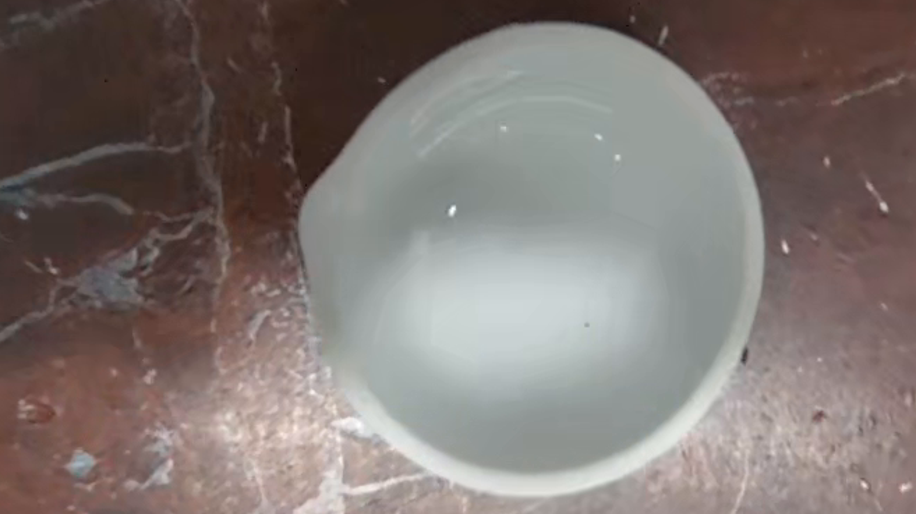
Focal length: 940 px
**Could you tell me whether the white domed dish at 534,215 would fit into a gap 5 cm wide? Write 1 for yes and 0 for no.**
0

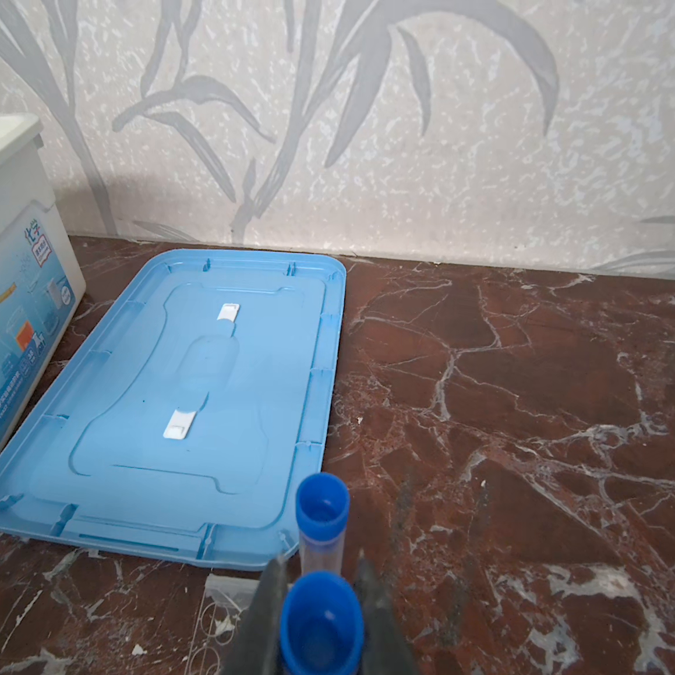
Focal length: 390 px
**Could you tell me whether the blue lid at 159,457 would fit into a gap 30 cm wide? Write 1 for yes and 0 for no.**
1

